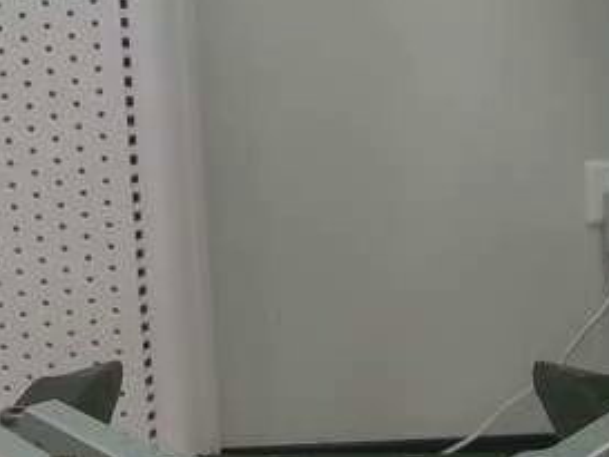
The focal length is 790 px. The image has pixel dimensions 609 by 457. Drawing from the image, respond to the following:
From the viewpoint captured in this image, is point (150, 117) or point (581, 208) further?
point (581, 208)

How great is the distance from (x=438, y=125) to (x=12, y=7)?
0.56 metres

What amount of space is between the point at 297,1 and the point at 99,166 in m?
0.47

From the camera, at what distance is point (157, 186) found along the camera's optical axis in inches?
18.92

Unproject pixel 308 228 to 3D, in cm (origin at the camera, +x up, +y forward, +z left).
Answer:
(0.2, 92.1, -0.4)

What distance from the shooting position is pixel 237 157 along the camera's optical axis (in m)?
0.90

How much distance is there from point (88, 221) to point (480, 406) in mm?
641

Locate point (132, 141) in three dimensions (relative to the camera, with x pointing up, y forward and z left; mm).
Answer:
(54, 478, 107)

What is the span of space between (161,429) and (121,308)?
0.09 metres

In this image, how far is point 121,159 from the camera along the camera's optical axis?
47.2cm

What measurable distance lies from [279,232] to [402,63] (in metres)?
0.24

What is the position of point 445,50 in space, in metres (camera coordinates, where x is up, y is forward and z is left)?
(0.205, 0.888, -0.159)

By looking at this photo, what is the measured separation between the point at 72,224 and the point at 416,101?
519 mm

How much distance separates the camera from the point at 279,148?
0.90 metres

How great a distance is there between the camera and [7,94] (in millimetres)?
460

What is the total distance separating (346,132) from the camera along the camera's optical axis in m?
0.90

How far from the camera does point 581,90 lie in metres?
0.91

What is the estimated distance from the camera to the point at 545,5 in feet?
2.90

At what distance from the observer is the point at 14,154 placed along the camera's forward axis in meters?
0.47

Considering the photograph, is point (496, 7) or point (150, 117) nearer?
point (150, 117)

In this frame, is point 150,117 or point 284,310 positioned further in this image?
point 284,310
